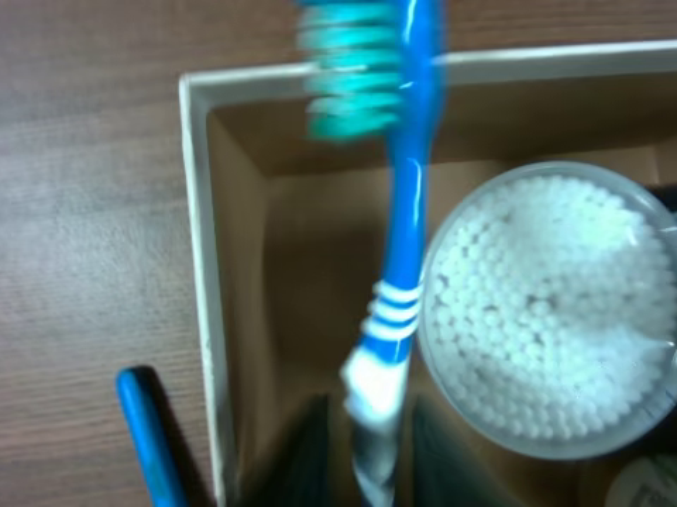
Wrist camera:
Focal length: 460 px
**Question:** Is the part of the container seen at <656, 110> lost if only the right half of the frame is kept?
**Answer:** no

**Question:** Turned upside down by a half turn, would the image show the blue toothbrush seen at <154, 457> in its right half?
**Answer:** yes

